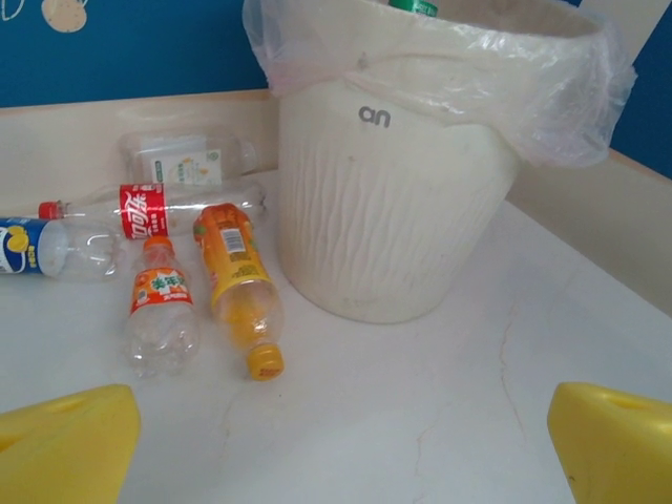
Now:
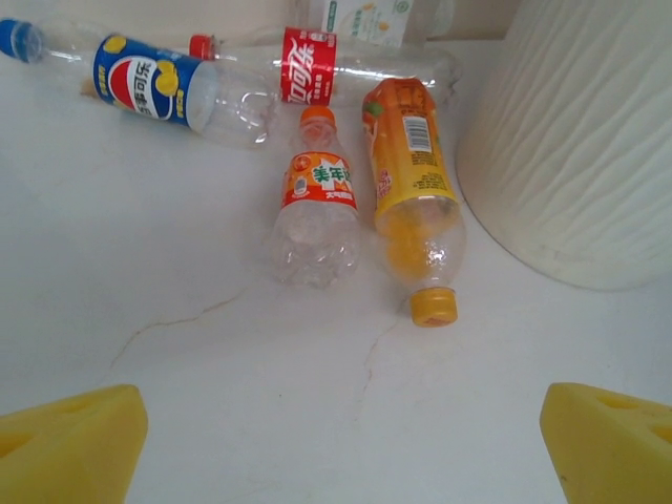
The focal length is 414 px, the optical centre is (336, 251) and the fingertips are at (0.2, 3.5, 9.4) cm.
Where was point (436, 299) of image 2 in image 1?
[263, 353]
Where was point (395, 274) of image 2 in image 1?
[232, 347]
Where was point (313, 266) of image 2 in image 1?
[159, 354]
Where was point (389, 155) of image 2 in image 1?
[214, 260]
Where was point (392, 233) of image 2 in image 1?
[224, 316]
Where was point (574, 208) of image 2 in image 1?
[347, 264]
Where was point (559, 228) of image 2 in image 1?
[346, 282]
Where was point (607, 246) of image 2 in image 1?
[379, 285]
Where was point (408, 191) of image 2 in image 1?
[230, 281]
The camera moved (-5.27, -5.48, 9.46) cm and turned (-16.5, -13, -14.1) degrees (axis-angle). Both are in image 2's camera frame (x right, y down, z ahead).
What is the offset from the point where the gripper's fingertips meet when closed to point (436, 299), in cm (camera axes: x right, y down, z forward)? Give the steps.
Same point in image 1: (263, 353)
Lens distortion: small
With the camera's turn undone = (263, 353) rotated by (16.5, 13, 14.1) degrees = (351, 223)
Parallax in x = 351 - 436 = -85 px
Pixels from centre = 351 - 336 = 15 px
Depth = (focal length × move right - pixels from centre × move ahead) / parallax = (414 × (-5.27) - 15 × 9.46) / (-85) = (-2181.78 - 141.9) / (-85) = -2323.68 / (-85) = 27.3 cm
Right of the camera = (x - centre x) × depth / focal length = (436 - 336) × 27.3 / 414 = 6.6 cm
Down from the camera = (y - centre y) × depth / focal length = (299 - 251) × 27.3 / 414 = 3.2 cm
Offset = (right, down, depth) - fingertips = (6.6, 3.2, 27.3) - (0.2, 3.5, 9.4) = (6.4, -0.3, 17.9) cm
Would closing now pinch that exact spot? no
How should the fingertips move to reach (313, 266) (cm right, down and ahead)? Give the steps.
Same point in image 1: (159, 354)
Lens distortion: small
With the camera's turn undone = (159, 354) rotated by (16.5, 13, 14.1) degrees = (260, 199)
Parallax in y = 199 - 266 = -67 px
Pixels from centre = 199 - 251 = -52 px
Depth = (focal length × move down - pixels from centre × move ahead) / parallax = (414 × (-5.48) - (-52) × 9.46) / (-67) = (-2268.72 - (-491.92)) / (-67) = -1776.8 / (-67) = 26.5 cm
Right of the camera = (x - centre x) × depth / focal length = (313 - 336) × 26.5 / 414 = -1.5 cm
Down from the camera = (y - centre y) × depth / focal length = (266 - 251) × 26.5 / 414 = 1.0 cm
Offset = (right, down, depth) - fingertips = (-1.5, 1.0, 26.5) - (0.2, 3.5, 9.4) = (-1.7, -2.5, 17.1) cm
Would closing now pinch that exact spot? no
